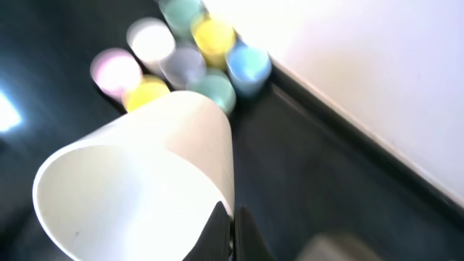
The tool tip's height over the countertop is 13.4in.
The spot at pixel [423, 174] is 1.2in above the countertop.
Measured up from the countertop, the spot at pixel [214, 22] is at 3.5in.
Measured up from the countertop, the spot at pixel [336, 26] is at 7.1in.
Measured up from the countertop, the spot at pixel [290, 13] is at 6.2in.
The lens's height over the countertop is 17.5in.
